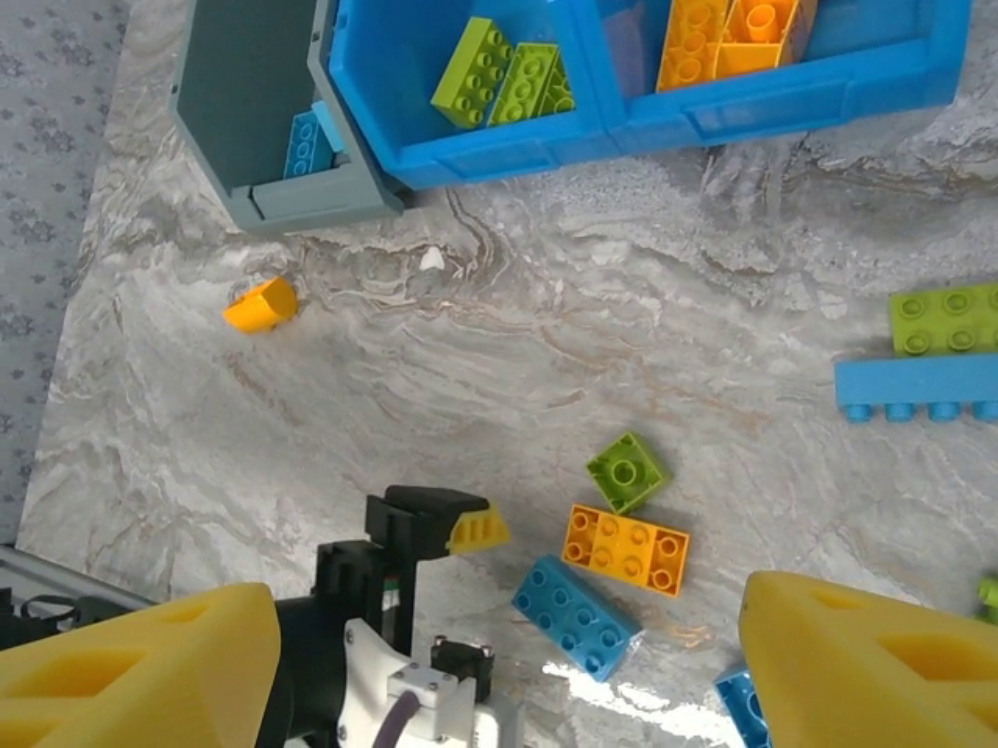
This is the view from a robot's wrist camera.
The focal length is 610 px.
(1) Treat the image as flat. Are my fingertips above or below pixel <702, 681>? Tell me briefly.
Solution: In the image, the fingertips are above pixel <702, 681>.
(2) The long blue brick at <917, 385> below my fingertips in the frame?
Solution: No.
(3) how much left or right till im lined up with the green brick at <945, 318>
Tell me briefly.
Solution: Probably 19.1 cm to the right.
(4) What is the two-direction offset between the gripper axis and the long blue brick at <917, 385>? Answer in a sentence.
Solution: The gripper should go 17.2 cm to the right and 3.9 cm down.
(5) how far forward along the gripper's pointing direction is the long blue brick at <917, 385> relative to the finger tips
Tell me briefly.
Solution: Close to 15.4 cm.
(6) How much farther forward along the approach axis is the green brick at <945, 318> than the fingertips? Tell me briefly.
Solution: Around 17.4 cm forward.
